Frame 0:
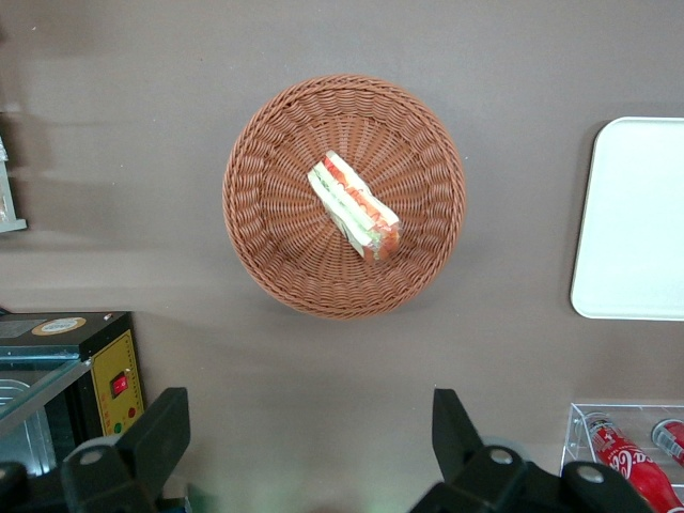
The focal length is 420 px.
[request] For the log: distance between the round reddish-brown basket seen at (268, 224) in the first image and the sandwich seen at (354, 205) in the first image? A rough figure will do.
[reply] About 149 mm
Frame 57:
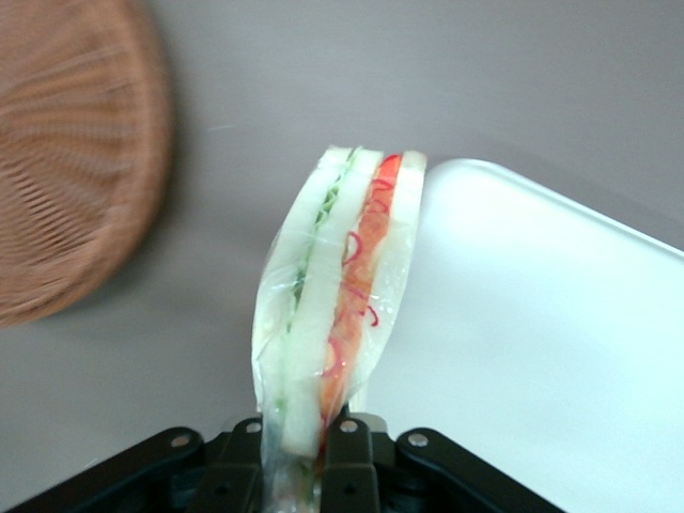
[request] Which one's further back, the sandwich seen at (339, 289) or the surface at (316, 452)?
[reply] The sandwich seen at (339, 289)
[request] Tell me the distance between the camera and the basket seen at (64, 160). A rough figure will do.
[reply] About 300 mm
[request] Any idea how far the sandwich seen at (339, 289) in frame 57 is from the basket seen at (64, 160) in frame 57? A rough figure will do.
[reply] About 270 mm
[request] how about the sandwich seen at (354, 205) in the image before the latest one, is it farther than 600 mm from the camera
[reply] No
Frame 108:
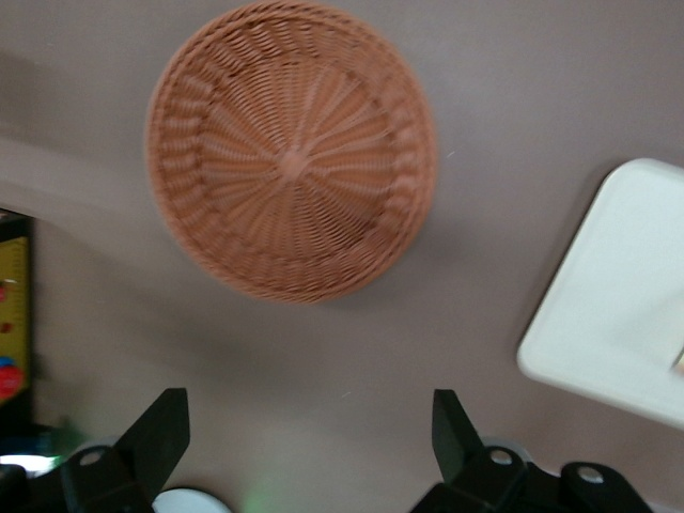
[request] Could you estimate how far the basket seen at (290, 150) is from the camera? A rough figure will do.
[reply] About 448 mm
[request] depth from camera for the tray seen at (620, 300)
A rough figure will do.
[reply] About 465 mm
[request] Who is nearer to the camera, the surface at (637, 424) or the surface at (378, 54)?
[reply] The surface at (378, 54)
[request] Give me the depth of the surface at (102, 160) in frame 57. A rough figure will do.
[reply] About 298 mm
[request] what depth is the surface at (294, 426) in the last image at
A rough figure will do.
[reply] About 572 mm
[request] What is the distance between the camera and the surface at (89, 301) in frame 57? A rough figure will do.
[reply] About 339 mm
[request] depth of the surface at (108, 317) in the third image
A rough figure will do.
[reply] About 553 mm
